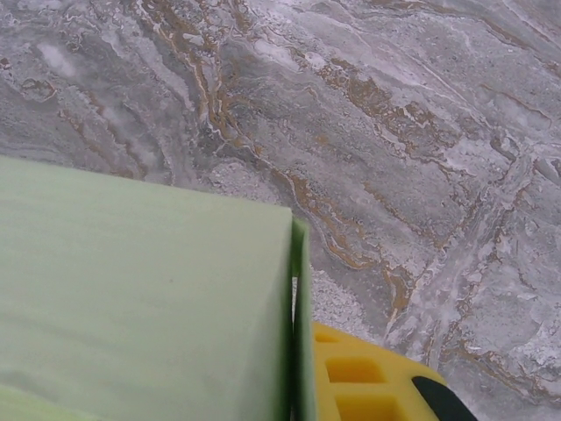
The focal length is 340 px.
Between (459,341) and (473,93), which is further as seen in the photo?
(473,93)

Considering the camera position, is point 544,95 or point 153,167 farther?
point 544,95

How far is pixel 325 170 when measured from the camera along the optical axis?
0.252 metres

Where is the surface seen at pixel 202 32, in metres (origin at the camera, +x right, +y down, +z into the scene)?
(-0.060, -0.136, 0.259)

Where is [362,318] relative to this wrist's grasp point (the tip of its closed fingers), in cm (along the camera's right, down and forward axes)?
(5.5, 3.9, 14.3)

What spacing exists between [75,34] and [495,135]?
0.331 metres

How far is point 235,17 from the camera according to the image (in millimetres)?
265

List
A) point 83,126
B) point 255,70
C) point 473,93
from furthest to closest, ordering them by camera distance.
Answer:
point 473,93 → point 255,70 → point 83,126

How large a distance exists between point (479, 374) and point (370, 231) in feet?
0.415

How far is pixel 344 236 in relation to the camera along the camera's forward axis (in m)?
0.245

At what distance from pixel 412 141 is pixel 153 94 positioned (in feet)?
0.647

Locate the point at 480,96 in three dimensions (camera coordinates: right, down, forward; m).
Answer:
(0.164, -0.095, 0.280)

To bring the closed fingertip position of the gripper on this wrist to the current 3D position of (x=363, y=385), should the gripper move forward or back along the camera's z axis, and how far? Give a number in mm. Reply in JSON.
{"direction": "back", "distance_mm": 32}

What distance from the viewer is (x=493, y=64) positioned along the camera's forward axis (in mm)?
287

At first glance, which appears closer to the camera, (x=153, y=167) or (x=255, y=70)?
(x=153, y=167)

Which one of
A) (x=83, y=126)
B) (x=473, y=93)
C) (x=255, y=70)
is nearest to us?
(x=83, y=126)

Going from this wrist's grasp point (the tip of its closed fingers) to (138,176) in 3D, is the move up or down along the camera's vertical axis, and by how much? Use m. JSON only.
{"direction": "up", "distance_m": 0.059}

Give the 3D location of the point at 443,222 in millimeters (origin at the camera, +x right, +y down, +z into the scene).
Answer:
(122, 9, 256)

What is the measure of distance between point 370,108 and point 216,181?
131 mm

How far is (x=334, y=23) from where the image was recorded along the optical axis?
0.902 ft

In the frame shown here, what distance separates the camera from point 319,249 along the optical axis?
0.241m

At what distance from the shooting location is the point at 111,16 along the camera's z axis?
0.827 feet

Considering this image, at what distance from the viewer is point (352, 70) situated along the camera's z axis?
0.269 metres

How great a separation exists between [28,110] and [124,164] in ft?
0.248

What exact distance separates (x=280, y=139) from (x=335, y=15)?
0.389 feet

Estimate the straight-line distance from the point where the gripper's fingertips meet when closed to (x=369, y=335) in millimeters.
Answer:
162

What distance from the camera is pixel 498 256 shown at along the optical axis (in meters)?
0.257
